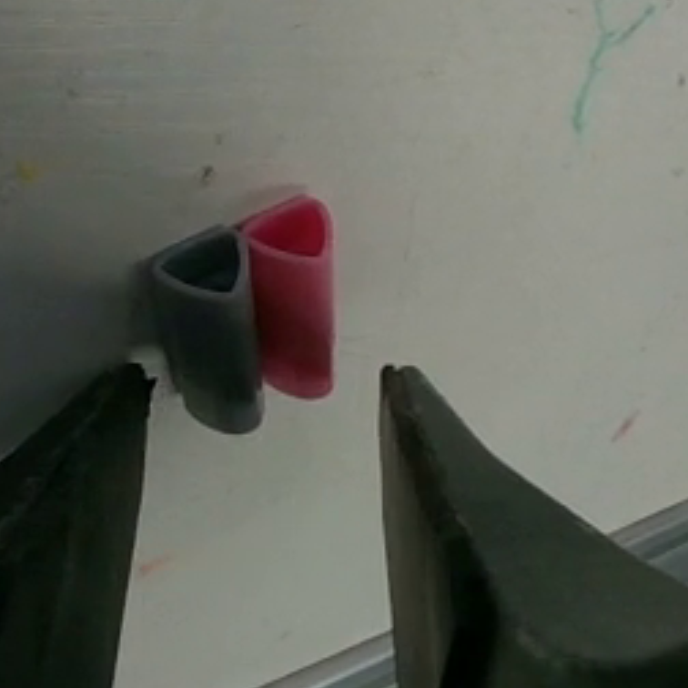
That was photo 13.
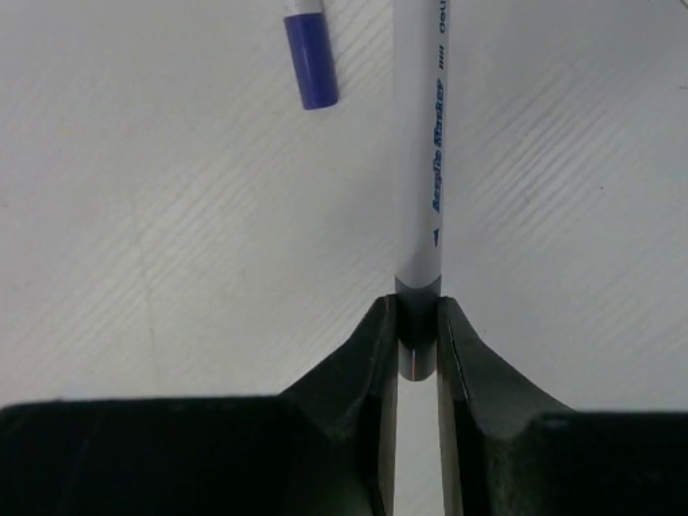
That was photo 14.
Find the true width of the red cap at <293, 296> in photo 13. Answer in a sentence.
In reality, the red cap at <293, 296> in photo 13 is 1.1 cm wide.
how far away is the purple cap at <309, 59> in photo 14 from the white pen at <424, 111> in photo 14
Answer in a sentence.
Going straight from the white pen at <424, 111> in photo 14 to the purple cap at <309, 59> in photo 14 covers 7.8 cm.
